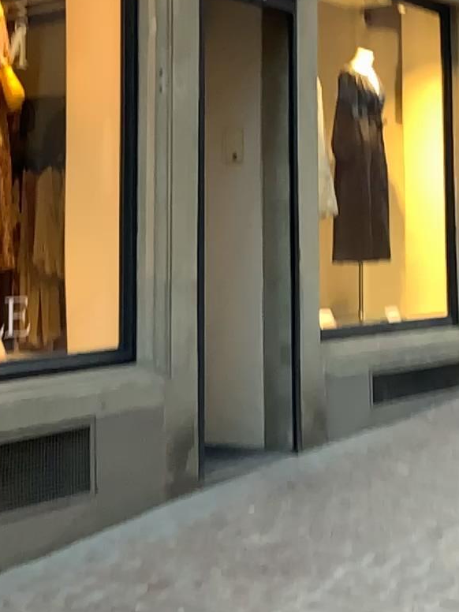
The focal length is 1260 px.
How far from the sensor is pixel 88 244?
15.7 feet

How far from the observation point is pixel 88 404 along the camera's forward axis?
4808mm

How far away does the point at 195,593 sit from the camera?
13.6 ft

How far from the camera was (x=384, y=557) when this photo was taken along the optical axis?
4.44m

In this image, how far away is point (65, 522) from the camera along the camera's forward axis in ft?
15.4
